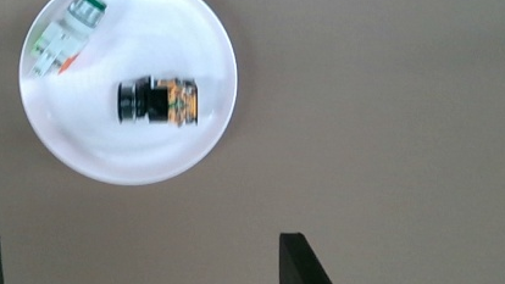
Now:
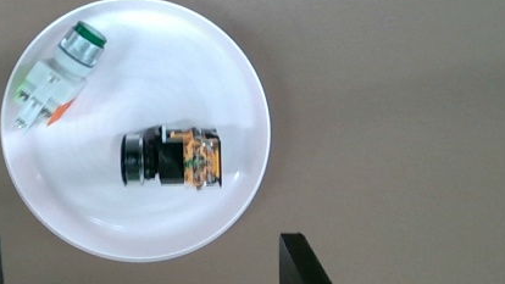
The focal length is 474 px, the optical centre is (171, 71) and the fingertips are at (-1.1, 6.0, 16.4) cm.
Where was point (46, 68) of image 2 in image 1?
[58, 28]
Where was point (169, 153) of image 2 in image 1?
[157, 97]
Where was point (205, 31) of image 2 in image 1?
out of view
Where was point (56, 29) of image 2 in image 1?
out of view
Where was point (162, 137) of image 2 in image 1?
[151, 84]
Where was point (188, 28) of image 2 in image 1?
out of view
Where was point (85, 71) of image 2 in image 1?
[89, 30]
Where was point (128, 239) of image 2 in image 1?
[123, 166]
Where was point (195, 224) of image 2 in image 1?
[176, 154]
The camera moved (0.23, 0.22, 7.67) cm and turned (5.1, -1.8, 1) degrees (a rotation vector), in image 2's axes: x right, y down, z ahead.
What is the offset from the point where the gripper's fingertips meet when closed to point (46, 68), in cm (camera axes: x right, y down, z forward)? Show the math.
Same point in image 1: (58, 28)
Lens distortion: small
With the camera's turn undone = (58, 28) rotated by (-5.1, 1.8, -1) degrees = (74, 72)
Shift in x = 74 - 46 = 28 px
Pixels from centre = 74 - 171 = -97 px
Depth = (focal length * move right - pixels from centre * move ahead) / shift = (474 * 0.23 - (-97) * 7.67) / 28 = (109.02 - (-743.99)) / 28 = 853.01 / 28 = 30.5 cm
Right of the camera = (x - centre x) * depth / focal length = (46 - 171) * 30.5 / 474 = -8.0 cm
Down from the camera = (y - centre y) * depth / focal length = (68 - 71) * 30.5 / 474 = -0.2 cm
Offset = (right, down, depth) - fingertips = (-8.0, -0.2, 30.5) - (-1.1, 6.0, 16.4) = (-6.9, -6.2, 14.1) cm
Would closing now pinch that exact spot? no
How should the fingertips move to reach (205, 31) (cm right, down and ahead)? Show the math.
Same point in image 1: out of view, so can't triangulate
Depth ~ 31.7 cm
Right of the camera = (x - centre x) * depth / focal length = (205 - 171) * 31.7 / 474 = 2.3 cm
Down from the camera = (y - centre y) * depth / focal length = (31 - 71) * 31.7 / 474 = -2.7 cm
Offset = (right, down, depth) - fingertips = (2.3, -2.7, 31.7) - (-1.1, 6.0, 16.4) = (3.4, -8.7, 15.3) cm
Would closing now pinch that exact spot? no
